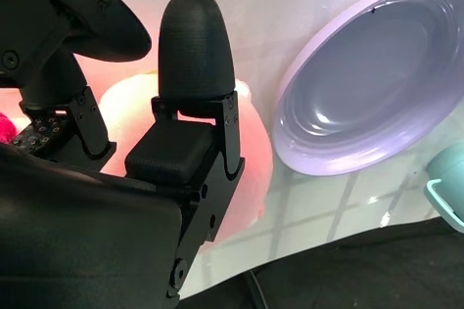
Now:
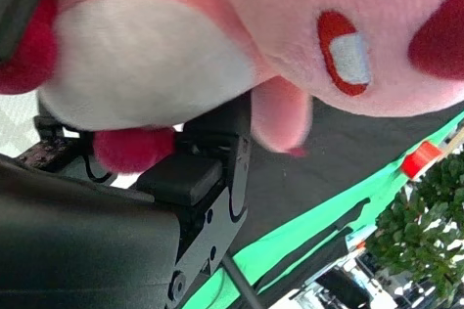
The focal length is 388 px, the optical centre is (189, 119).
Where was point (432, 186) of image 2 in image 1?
out of view
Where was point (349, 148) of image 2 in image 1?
[426, 300]
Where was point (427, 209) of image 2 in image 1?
out of view
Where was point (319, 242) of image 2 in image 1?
out of view
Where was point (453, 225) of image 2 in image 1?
out of view
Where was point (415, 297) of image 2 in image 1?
out of view
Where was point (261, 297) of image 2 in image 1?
out of view
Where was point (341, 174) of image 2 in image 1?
out of view
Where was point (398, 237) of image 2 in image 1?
out of view
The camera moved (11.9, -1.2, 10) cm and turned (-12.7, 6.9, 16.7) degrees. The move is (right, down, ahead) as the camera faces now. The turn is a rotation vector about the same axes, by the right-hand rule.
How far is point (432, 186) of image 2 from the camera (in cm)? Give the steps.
In image 1: out of view, so can't triangulate
Estimated depth: about 313.4 cm
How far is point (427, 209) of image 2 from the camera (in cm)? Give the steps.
In image 1: out of view, so can't triangulate
Estimated depth: about 316.8 cm
